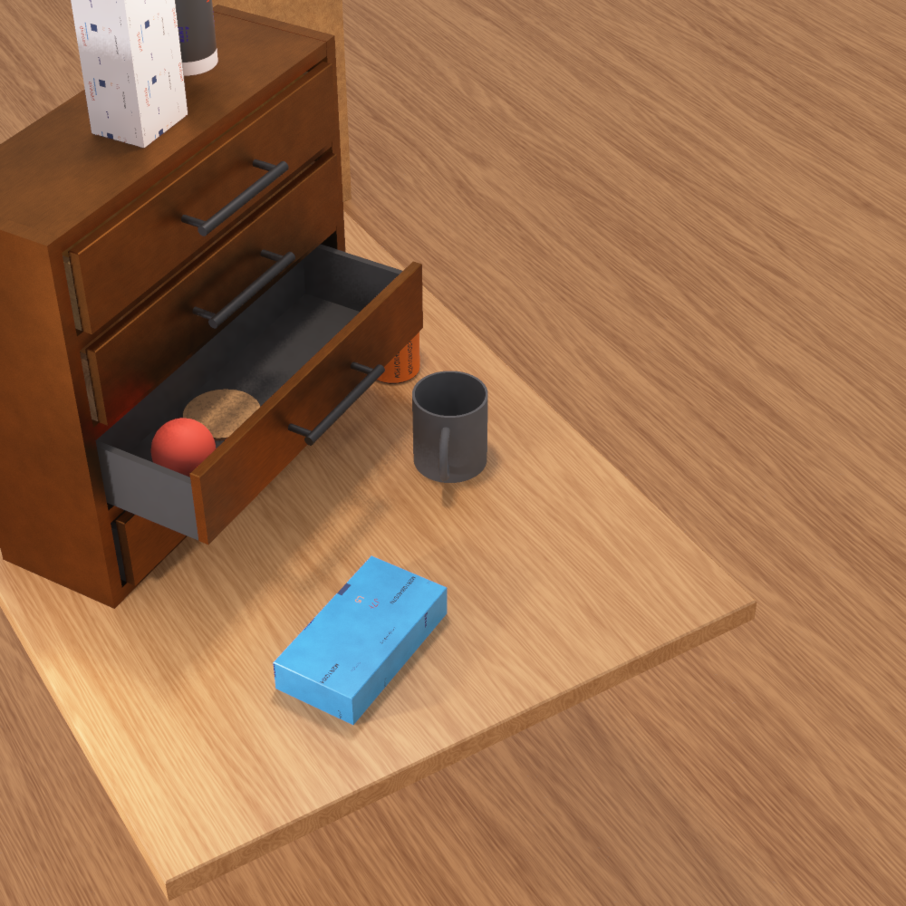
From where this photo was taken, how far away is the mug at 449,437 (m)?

1.91m

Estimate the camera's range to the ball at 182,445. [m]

1.71m

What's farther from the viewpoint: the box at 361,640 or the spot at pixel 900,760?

the spot at pixel 900,760

